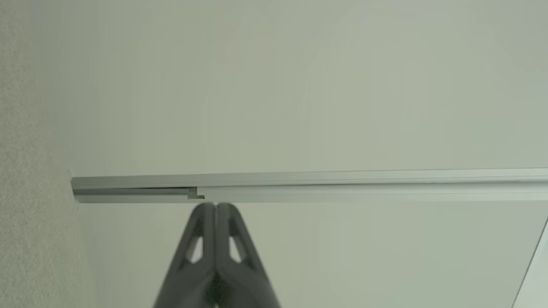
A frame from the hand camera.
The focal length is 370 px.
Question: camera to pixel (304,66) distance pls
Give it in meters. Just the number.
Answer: 0.637

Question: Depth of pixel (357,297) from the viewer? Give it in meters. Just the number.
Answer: 0.787

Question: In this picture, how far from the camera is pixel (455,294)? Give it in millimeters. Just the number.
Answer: 814

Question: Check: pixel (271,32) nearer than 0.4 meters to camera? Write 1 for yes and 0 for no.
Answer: 0

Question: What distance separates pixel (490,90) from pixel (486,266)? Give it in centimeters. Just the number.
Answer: 36.7

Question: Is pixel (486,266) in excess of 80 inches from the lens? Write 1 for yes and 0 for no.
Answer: 0

